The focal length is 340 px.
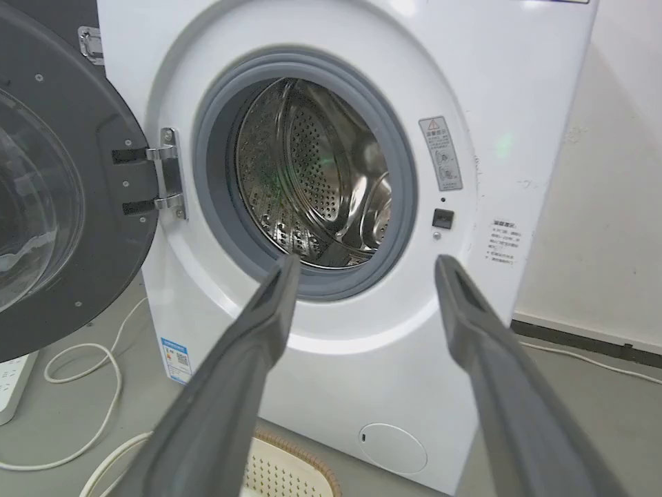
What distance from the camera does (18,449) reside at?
61.9cm

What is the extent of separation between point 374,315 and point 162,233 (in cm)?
37.2

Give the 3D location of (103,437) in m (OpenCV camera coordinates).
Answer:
(-0.418, 0.349, 0.642)

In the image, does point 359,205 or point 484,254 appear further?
point 359,205

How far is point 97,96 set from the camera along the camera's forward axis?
428 millimetres

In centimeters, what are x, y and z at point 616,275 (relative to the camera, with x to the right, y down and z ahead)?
(69.1, 6.5, 75.2)

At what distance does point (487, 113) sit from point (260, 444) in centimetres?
51.8

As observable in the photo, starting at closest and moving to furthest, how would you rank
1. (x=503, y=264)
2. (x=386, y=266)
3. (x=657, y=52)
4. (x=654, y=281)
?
1. (x=503, y=264)
2. (x=386, y=266)
3. (x=657, y=52)
4. (x=654, y=281)

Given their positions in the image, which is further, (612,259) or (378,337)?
(612,259)

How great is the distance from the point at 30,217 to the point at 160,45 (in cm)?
26.0

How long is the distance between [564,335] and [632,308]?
171 mm

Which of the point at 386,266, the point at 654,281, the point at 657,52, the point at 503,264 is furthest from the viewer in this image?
the point at 654,281

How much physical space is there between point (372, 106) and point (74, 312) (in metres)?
0.510

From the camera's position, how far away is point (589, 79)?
0.642 m

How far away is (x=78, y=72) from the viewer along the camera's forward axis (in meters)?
0.408

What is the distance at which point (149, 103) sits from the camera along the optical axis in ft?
1.590

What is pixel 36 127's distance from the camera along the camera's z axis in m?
0.405

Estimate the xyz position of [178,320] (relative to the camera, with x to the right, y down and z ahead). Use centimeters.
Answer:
(-27.6, 13.1, 63.9)

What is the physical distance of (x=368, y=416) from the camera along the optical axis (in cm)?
52.8

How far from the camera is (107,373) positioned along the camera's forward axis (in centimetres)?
79.0

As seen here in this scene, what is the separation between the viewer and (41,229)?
1.345 feet

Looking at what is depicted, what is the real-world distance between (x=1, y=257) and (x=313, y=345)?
396 millimetres

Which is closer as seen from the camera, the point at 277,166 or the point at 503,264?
the point at 503,264
